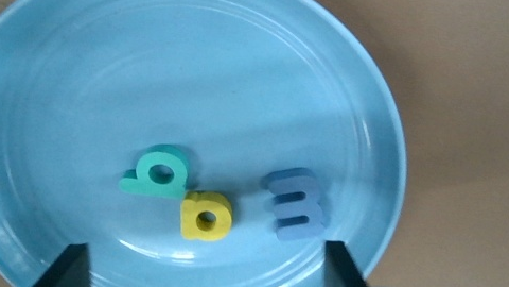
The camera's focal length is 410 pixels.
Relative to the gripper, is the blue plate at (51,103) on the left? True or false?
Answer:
True
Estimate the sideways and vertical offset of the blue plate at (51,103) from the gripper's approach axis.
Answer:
73mm to the left, 57mm up
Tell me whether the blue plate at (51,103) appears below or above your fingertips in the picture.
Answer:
Above
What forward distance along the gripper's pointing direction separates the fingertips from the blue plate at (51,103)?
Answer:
Roughly 26mm
